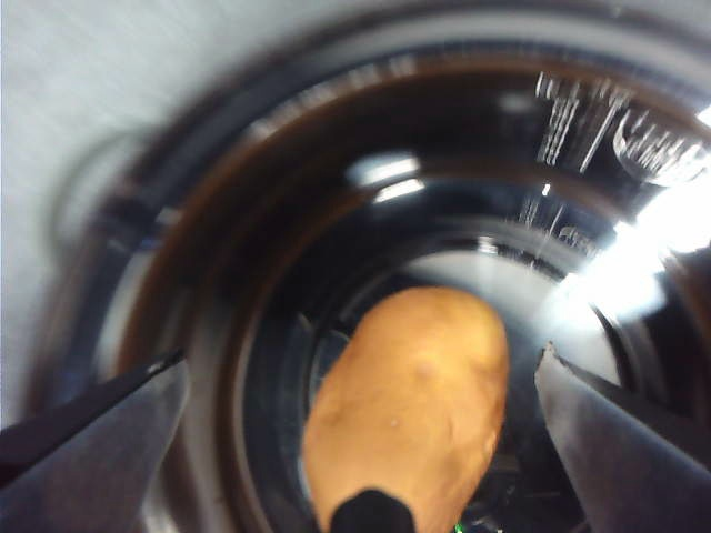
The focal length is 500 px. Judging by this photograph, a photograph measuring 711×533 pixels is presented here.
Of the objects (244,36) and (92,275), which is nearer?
(92,275)

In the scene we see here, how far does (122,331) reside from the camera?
16.3cm

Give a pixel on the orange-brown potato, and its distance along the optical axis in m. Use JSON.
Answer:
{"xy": [411, 390], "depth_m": 0.146}

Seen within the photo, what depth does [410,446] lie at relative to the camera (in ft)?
0.47

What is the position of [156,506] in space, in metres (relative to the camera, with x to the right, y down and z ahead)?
(-0.065, 0.076, 0.157)

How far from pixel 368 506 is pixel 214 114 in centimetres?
13.2

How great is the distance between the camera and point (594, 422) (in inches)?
4.16

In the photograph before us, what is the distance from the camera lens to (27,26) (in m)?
0.37

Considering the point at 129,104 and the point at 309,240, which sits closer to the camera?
the point at 309,240

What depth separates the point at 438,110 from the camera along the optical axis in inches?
7.31

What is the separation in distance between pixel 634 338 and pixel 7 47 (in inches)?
17.94

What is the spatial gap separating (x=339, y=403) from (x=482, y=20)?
0.13 metres

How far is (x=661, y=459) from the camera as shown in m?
0.09

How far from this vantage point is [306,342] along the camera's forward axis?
237mm

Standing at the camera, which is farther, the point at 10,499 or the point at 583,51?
the point at 583,51

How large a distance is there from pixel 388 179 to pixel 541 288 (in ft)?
0.30

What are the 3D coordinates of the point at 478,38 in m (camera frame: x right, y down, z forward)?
(0.038, -0.075, 0.167)

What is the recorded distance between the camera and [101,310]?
0.16m
